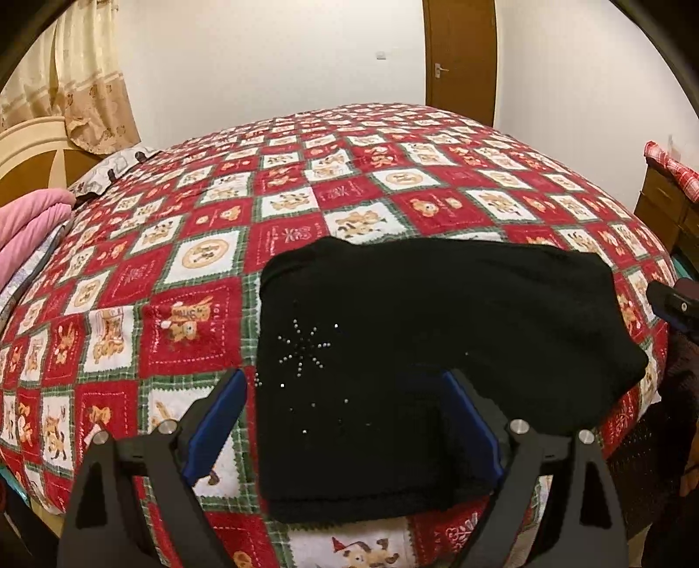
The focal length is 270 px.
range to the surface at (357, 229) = 0.27 m.
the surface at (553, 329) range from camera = 0.13 m.
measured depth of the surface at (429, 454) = 0.10 m.
